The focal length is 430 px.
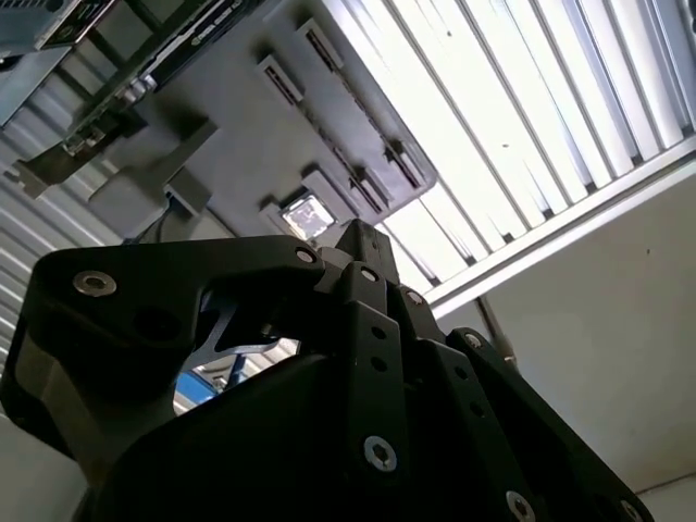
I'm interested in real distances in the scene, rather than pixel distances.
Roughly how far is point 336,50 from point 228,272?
0.851 feet

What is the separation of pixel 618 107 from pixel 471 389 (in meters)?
0.344

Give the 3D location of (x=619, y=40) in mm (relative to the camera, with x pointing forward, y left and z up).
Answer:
(308, -197, 159)

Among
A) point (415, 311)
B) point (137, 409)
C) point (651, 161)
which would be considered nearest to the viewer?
point (137, 409)

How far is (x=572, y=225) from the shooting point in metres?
0.392

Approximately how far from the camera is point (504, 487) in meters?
0.066

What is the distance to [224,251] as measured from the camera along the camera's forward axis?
0.327ft

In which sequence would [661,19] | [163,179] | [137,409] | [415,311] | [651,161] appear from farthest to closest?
[651,161], [661,19], [163,179], [415,311], [137,409]

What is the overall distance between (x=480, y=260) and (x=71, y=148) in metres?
0.338

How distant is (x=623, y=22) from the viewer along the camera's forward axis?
0.990 feet

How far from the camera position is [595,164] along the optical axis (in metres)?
0.359

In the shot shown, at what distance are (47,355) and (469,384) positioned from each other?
7.8cm

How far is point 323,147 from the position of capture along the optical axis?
0.340 m

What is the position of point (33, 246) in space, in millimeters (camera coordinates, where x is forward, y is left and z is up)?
(395, 291, 13)

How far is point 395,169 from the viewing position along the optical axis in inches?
13.21

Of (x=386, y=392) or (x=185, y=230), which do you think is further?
(x=185, y=230)

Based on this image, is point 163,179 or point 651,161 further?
point 651,161

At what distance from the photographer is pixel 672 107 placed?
0.335m

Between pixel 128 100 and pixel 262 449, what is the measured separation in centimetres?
25.9

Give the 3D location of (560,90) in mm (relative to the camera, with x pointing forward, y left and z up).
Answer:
(327, -164, 130)

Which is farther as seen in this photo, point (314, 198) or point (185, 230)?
point (314, 198)

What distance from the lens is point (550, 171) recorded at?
362 millimetres

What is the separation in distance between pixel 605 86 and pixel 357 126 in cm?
19.2
